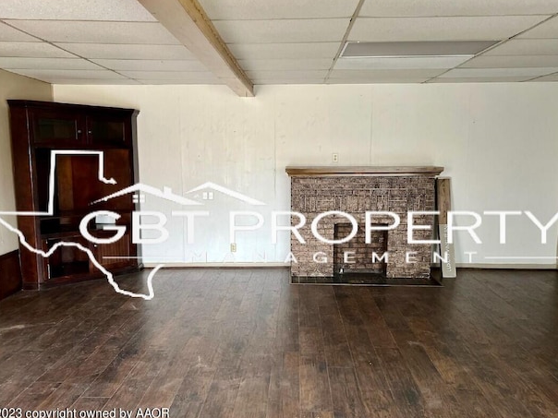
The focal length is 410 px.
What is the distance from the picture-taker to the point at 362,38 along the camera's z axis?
3.08 meters

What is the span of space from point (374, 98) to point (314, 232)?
5.90ft

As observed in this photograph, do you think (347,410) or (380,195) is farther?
(380,195)

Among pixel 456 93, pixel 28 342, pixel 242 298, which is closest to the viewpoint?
pixel 28 342

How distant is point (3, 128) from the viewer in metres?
4.15

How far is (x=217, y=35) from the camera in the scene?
2948mm

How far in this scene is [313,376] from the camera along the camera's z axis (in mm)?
2702

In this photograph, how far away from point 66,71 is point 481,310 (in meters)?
4.72

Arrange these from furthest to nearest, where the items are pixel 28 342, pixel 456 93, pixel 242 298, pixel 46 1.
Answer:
pixel 456 93 > pixel 242 298 > pixel 28 342 > pixel 46 1

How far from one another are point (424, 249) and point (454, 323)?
1396 mm

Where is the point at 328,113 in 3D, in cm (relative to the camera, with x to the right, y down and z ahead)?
(60, -116, 508)

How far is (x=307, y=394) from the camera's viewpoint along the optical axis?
2500mm

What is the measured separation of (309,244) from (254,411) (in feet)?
8.85

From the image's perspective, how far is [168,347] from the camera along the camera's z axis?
3.12 m

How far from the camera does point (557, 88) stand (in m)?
4.95

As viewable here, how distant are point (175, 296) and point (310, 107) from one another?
2.72 metres

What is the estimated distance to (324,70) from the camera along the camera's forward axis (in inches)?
166

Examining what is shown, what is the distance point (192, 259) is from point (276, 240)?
44.3 inches

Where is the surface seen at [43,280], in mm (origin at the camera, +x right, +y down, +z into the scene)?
(-2534, 767, 4452)

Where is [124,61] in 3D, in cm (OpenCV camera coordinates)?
(-142, -135, 380)

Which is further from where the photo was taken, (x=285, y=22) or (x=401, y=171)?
(x=401, y=171)

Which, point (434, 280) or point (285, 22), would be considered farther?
point (434, 280)

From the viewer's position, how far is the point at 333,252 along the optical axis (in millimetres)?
4970
